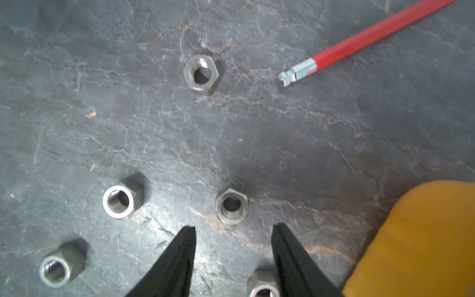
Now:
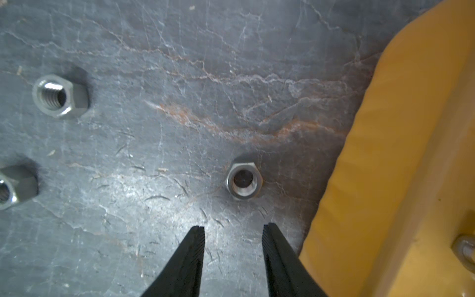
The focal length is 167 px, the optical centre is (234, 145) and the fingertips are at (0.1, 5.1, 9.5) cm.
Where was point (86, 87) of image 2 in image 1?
[143, 189]
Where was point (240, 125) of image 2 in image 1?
[266, 240]
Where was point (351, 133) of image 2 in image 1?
[363, 263]
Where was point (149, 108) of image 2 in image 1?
[191, 213]
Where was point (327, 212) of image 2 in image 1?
out of view
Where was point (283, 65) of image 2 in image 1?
[310, 196]
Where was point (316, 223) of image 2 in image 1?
out of view
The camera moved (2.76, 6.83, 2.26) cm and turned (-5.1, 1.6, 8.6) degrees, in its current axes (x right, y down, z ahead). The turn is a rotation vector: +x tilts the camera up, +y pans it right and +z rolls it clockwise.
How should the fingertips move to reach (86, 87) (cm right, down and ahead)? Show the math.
Match in image 1: (143, 189)
Lens distortion: small
Corrected for the turn = (143, 189) rotated by (5.1, -1.6, -8.6) degrees = (146, 187)
Parallax in y = 187 - 87 = 100 px
Pixels from centre = 187 - 145 = 42 px
Depth = (focal length * move down - pixels from centre * move ahead) / parallax = (167 * 6.83 - 42 * 2.26) / 100 = (1140.61 - 94.92) / 100 = 1045.69 / 100 = 10.5 cm
Right of the camera: about -9.3 cm
Down from the camera: about -3.4 cm
From the fingertips = (right, down, depth) - fingertips = (-9.3, -3.4, 10.5) - (0.1, 5.1, 9.5) = (-9.4, -8.5, 1.0) cm
Between the fingers? no
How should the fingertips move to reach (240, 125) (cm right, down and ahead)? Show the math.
Match in image 1: (266, 240)
Lens distortion: small, but non-square pixels can throw off triangulation
Estimated depth: about 11.8 cm
Right of the camera = (x - centre x) * depth / focal length = (240 - 234) * 11.8 / 167 = 0.4 cm
Down from the camera = (y - centre y) * depth / focal length = (125 - 145) * 11.8 / 167 = -1.4 cm
From the fingertips = (right, down, depth) - fingertips = (0.4, -1.4, 11.8) - (0.1, 5.1, 9.5) = (0.3, -6.5, 2.3) cm
Between the fingers? no
